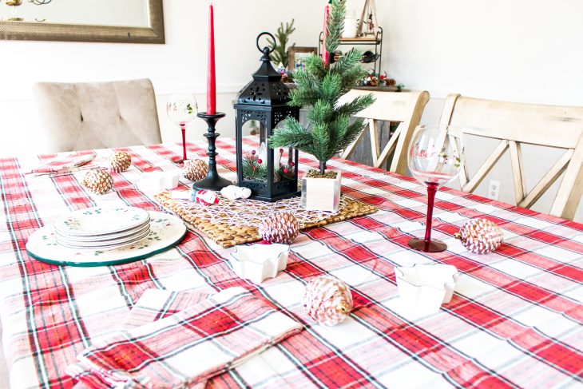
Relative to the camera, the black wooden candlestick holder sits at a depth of 1.412 meters.
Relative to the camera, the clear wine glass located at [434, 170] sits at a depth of 1.072 meters.
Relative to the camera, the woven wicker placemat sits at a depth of 1.259 meters.
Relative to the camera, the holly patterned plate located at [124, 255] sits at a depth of 1.058 meters.
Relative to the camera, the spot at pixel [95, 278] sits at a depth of 0.997 meters.
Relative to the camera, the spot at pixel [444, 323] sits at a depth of 0.896 meters.
